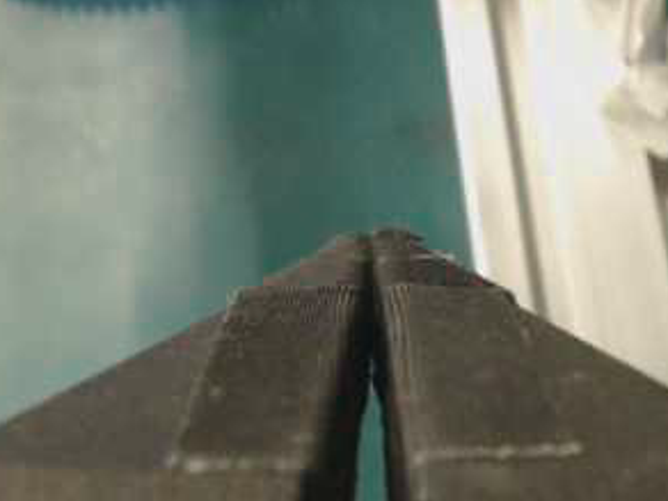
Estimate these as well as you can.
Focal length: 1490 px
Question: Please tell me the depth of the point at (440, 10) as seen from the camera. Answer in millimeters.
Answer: 353

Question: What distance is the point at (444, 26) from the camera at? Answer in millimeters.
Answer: 350

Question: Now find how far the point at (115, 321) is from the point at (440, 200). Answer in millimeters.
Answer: 79

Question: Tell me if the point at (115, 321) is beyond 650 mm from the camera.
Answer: Nope.

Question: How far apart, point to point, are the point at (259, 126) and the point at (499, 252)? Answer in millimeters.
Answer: 73

